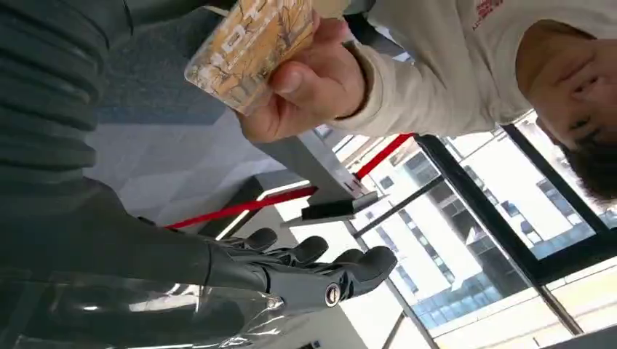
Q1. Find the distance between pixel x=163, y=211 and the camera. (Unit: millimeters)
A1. roughly 2769 mm

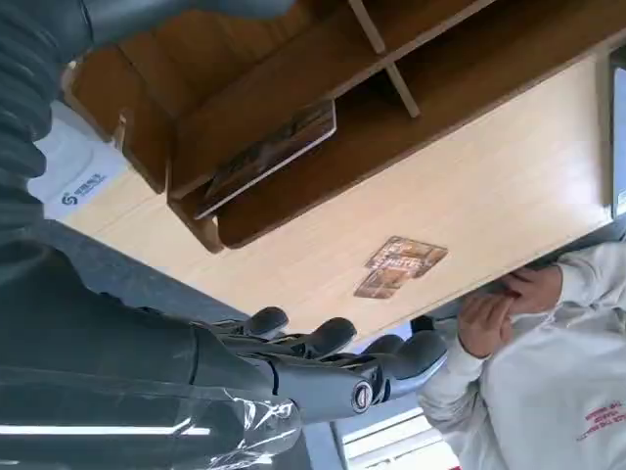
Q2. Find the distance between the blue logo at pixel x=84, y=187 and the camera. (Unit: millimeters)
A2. roughly 282 mm

